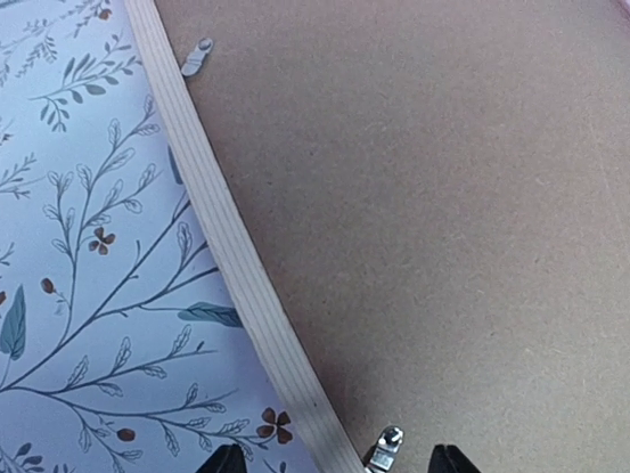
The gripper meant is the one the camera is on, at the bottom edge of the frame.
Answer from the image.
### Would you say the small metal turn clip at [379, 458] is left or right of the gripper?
Right, no doubt.

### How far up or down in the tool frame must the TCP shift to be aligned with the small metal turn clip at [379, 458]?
It's 3.1 centimetres down.

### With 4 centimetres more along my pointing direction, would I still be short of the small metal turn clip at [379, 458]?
No.

